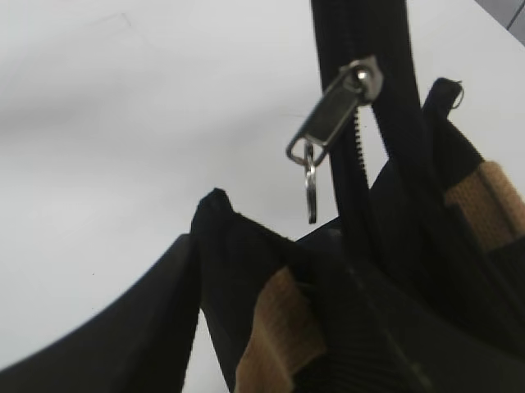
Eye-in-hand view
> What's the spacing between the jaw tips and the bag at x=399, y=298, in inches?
1.9
